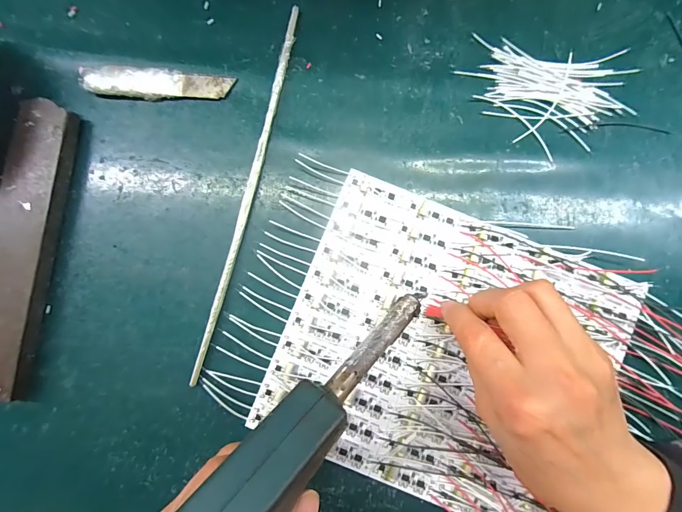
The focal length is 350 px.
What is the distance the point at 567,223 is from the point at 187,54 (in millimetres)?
302

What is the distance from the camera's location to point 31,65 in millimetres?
250

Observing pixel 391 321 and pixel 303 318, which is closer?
pixel 391 321

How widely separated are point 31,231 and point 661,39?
0.47 m

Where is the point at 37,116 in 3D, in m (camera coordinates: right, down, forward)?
(-0.201, -0.092, 0.234)

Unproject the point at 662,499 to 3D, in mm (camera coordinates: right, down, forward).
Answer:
(161, 121, 176)

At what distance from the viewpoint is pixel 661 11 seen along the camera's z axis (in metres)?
0.27

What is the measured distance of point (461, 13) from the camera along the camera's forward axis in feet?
0.88

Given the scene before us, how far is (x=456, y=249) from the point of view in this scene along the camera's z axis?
0.26m

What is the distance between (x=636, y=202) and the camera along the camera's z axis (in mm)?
261

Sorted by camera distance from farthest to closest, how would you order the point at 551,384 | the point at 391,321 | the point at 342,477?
the point at 342,477
the point at 391,321
the point at 551,384

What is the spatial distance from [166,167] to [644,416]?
1.256 feet

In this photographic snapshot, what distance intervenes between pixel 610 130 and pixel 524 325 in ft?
0.62

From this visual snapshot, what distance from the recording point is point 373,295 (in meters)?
0.25

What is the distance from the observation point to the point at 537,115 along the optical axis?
26.3cm

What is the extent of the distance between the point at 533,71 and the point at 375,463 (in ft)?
1.01

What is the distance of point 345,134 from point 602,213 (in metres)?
0.20

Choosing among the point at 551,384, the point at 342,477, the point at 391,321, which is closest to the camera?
the point at 551,384

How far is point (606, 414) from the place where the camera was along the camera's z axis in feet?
0.56

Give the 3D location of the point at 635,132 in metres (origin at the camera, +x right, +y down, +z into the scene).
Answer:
(0.221, -0.093, 0.266)

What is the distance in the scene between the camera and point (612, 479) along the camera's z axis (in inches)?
6.86

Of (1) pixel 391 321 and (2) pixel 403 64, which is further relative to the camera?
(2) pixel 403 64
